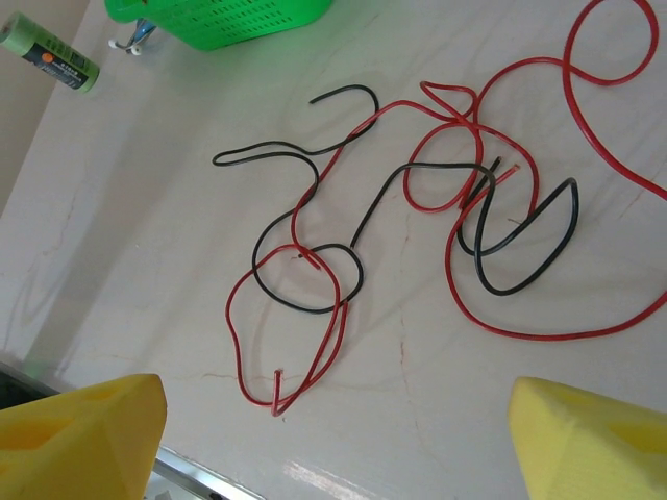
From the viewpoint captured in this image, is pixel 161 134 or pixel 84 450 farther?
pixel 161 134

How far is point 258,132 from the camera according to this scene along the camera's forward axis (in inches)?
15.38

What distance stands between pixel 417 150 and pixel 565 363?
167 mm

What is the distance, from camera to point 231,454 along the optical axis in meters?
0.301

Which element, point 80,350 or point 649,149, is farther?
point 80,350

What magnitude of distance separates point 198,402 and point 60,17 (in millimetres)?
783

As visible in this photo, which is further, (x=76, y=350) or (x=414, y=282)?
(x=76, y=350)

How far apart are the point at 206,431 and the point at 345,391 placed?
126 millimetres

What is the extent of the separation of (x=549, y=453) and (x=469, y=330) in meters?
0.172

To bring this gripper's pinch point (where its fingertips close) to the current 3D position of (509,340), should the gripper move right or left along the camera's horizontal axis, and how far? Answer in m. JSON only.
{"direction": "right", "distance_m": 0.100}

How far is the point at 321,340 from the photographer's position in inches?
11.50

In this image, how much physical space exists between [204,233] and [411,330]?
8.68 inches

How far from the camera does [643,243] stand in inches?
8.46

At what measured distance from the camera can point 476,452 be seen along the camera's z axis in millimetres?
224

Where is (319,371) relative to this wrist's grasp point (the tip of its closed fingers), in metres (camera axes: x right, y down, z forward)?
(-0.010, 0.051, 0.193)

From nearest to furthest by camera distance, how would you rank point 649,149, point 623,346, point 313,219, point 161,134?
1. point 623,346
2. point 649,149
3. point 313,219
4. point 161,134

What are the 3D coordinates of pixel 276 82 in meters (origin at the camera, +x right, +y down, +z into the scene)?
(-0.054, -0.163, 0.399)

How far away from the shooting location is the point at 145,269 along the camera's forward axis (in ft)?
1.360

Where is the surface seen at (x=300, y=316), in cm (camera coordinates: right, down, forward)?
(-2.3, 4.9, 30.7)

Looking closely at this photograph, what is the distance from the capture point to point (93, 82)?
23.64 inches

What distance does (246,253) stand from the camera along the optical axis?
352mm

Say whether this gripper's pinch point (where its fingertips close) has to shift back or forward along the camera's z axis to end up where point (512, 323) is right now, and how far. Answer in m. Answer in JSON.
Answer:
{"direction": "forward", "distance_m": 0.140}

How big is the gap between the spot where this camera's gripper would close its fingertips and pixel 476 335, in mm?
172

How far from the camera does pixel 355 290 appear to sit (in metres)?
0.288

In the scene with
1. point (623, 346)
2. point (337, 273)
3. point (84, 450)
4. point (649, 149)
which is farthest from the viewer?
point (337, 273)

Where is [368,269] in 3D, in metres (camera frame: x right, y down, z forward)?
(0.026, 0.014, 0.290)
